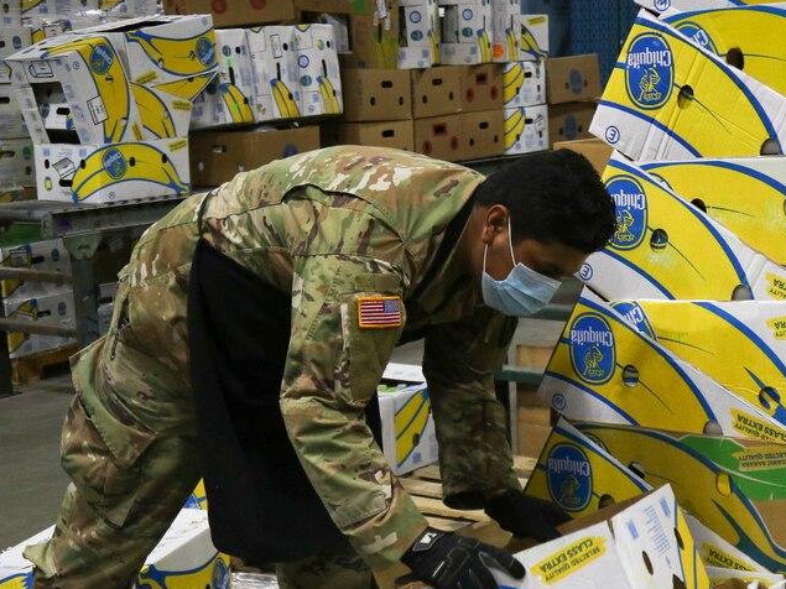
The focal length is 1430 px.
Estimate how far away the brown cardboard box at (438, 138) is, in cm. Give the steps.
Edge pixels: (414, 138), (461, 138)
Real size ~ 27.1 cm
Size in pixels = 461 - 414 = 47 px
Depth = focal length * real size / size in pixels = 1430 * 27.1 / 47 = 824.5 cm
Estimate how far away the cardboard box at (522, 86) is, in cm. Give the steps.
Edge pixels: (524, 60), (524, 106)
Real size ~ 28.5 cm
Size in pixels = 106 - 60 = 46 px
Depth = focal length * real size / size in pixels = 1430 * 28.5 / 46 = 886.0 cm
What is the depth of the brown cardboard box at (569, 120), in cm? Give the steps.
Edge pixels: (547, 107), (595, 107)
Real size ~ 32.0 cm
Size in pixels = 595 - 547 = 48 px
Depth = focal length * real size / size in pixels = 1430 * 32.0 / 48 = 953.3 cm
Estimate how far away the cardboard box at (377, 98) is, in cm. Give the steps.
Edge pixels: (343, 95), (412, 95)
Real size ~ 36.7 cm
Size in pixels = 412 - 343 = 69 px
Depth = focal length * real size / size in pixels = 1430 * 36.7 / 69 = 760.6 cm
